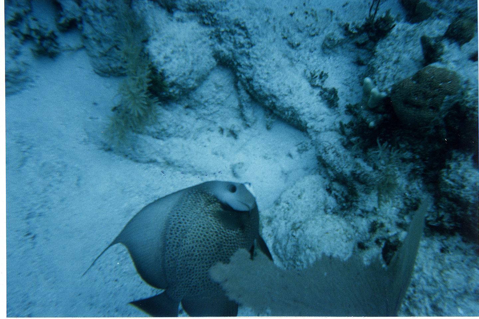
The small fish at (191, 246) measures 0.246 m across.
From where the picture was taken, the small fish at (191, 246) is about 0.379 m away.
